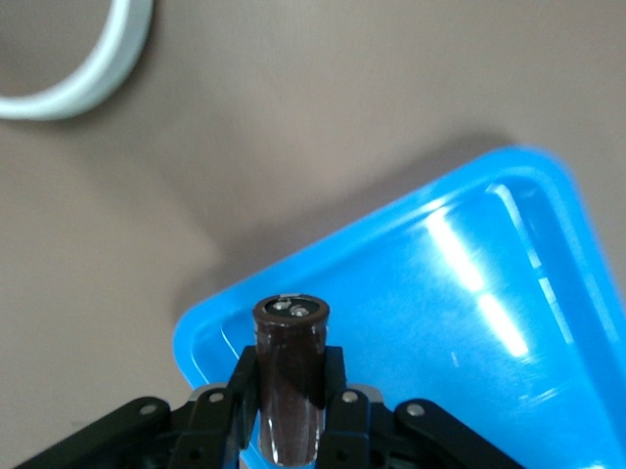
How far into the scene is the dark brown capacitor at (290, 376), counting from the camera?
6 in
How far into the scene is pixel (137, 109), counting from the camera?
9 in
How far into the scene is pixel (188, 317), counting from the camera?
9 in
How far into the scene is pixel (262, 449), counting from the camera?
6 in
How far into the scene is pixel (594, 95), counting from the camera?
9 in
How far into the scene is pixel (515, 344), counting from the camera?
10 in
